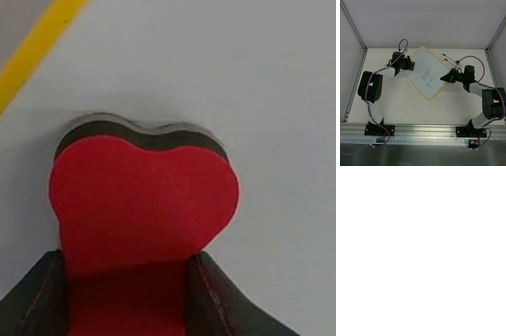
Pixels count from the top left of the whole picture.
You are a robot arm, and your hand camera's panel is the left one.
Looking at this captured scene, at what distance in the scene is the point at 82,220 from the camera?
0.126m

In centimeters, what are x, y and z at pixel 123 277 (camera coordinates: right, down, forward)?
(-1.0, 2.4, 13.2)

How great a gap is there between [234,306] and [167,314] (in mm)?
35

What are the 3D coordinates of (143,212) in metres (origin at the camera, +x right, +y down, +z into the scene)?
(-0.005, 0.009, 0.127)

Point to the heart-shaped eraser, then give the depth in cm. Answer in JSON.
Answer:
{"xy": [139, 222], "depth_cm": 12.7}

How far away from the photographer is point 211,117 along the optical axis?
15.4 centimetres

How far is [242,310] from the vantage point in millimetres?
104

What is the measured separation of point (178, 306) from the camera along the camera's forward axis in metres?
0.137

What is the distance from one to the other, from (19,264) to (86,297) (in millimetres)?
42

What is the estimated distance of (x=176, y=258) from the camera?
0.132 m

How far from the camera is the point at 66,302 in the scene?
0.133 metres

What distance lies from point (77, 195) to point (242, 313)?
42 millimetres

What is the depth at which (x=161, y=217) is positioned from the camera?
127mm

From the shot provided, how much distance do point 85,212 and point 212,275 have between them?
29mm

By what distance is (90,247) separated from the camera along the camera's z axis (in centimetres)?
12.8
